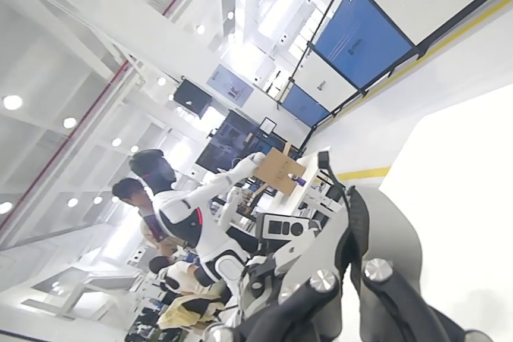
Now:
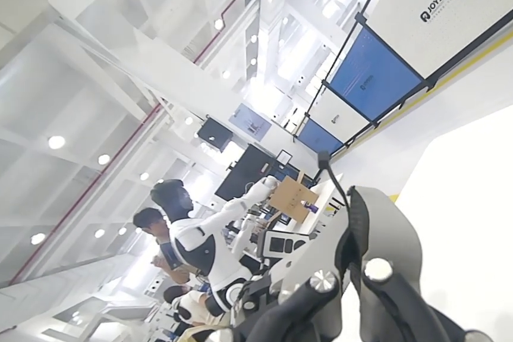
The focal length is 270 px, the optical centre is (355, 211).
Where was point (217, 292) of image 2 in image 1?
[206, 264]
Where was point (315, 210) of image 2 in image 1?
[302, 183]
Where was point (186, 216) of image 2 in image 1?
[170, 188]
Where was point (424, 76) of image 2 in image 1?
[415, 42]
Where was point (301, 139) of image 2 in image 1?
[285, 106]
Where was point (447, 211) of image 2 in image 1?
[436, 192]
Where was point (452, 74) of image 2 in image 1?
[444, 41]
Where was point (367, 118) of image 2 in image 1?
[354, 85]
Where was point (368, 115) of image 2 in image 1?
[356, 83]
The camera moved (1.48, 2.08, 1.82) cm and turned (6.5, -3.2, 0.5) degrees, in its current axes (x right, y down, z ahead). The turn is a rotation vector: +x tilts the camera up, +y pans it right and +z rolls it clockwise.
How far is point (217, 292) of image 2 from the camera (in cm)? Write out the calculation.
In image 1: (206, 264)
Lens distortion: small
With the camera's turn undone = (206, 264) rotated by (-6.5, 3.2, -0.5) degrees = (222, 296)
Parallax in x = 222 - 217 = 5 px, too small to triangulate
Depth by eye: about 158.8 cm
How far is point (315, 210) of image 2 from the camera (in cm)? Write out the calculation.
In image 1: (302, 183)
Lens distortion: small
With the camera's turn undone = (302, 183) rotated by (-6.5, 3.2, -0.5) degrees = (318, 214)
Parallax in y = 214 - 210 = 4 px, too small to triangulate
Depth by eye: about 162.7 cm
